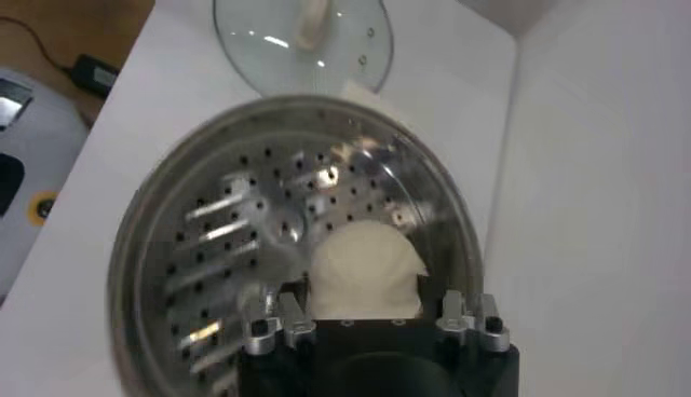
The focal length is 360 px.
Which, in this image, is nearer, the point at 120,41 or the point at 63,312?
the point at 63,312

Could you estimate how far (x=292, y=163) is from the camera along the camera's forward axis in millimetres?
356

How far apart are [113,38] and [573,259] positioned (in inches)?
54.50

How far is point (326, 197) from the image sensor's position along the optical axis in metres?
0.361

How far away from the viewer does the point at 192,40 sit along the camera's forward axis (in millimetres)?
490

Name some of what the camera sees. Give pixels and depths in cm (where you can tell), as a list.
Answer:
- bun (362, 264)
- perforated tray (232, 233): 32.3 cm

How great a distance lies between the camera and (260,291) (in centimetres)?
32.1

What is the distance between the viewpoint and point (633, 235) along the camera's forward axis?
412 millimetres

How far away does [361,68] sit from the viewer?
574mm

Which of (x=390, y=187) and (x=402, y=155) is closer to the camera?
(x=402, y=155)

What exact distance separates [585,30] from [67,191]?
784mm

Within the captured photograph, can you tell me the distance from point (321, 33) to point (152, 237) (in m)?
0.397

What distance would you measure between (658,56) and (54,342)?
0.800 metres

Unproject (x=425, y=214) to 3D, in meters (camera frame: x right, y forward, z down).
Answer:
(0.079, 0.361, 0.009)

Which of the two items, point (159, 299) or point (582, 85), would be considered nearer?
point (159, 299)

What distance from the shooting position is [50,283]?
389 mm

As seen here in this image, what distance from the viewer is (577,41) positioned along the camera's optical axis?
1.922ft

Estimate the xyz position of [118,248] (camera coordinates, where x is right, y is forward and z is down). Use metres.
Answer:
(-0.149, 0.228, 0.028)
